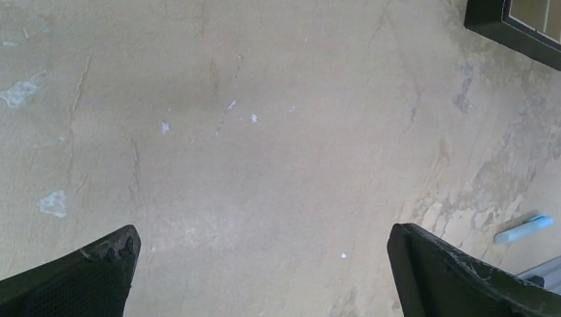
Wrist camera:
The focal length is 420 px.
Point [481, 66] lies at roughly 48.1 centimeters from the camera.
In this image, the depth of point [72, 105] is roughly 26.1 centimeters.
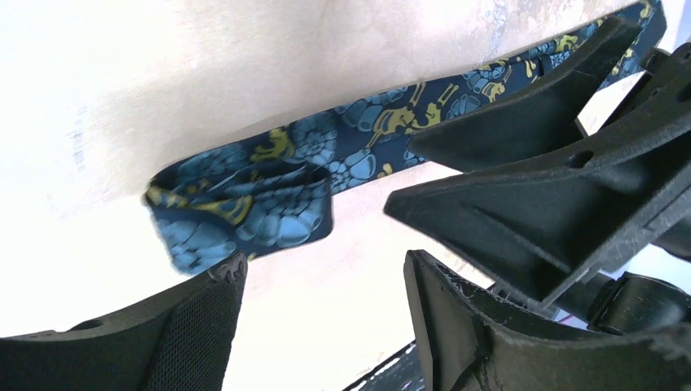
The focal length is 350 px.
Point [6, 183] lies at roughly 15.0 centimeters from the camera.
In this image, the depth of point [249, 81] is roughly 18.9 centimeters.
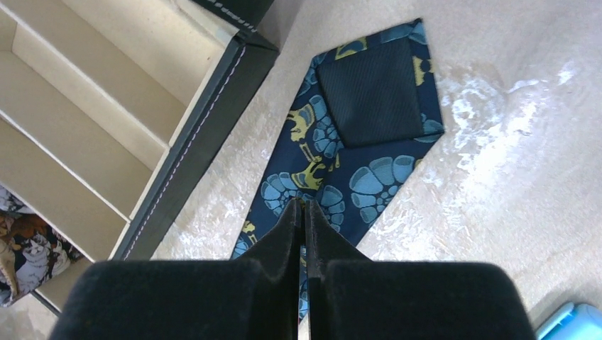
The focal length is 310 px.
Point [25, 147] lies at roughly 21.6 centimeters from the camera.
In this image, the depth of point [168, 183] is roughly 16.8 centimeters.
